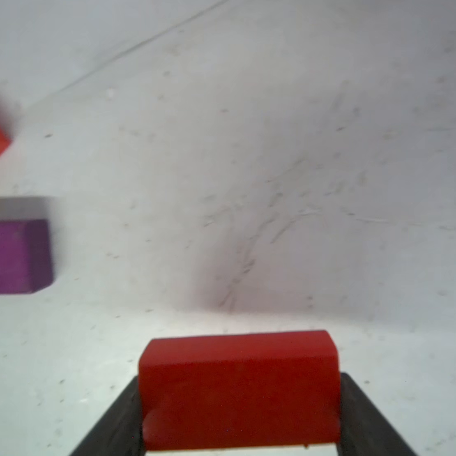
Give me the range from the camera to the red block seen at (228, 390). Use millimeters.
approx. 84 mm

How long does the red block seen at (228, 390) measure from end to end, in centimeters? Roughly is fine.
approx. 6 cm

